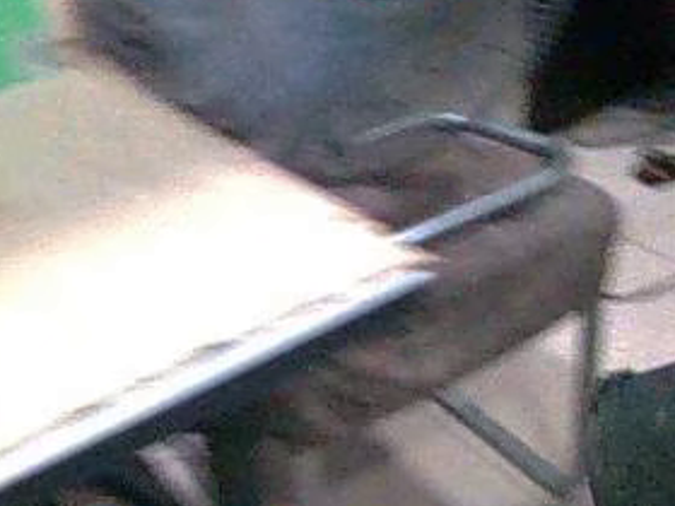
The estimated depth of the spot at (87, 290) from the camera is 379 mm.
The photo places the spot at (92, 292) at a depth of 378 mm.
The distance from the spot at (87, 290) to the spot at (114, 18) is 480 mm.
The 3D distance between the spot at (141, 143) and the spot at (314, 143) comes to 464 mm.
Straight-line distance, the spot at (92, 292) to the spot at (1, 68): 239 mm.
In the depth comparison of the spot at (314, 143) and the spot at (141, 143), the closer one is the spot at (141, 143).
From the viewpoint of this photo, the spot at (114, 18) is 804 mm away.
